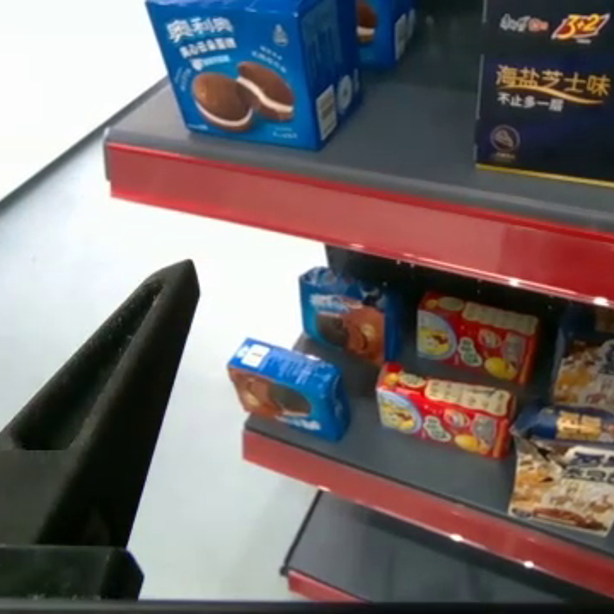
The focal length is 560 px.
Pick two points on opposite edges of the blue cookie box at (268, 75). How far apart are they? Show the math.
Actual size ≈ 12.4 cm
Edge pixels: (169, 75), (359, 75)
Apparent size = 359 - 169 = 190 px
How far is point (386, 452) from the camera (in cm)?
63.4
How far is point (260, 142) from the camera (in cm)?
36.9
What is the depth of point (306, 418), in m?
0.646
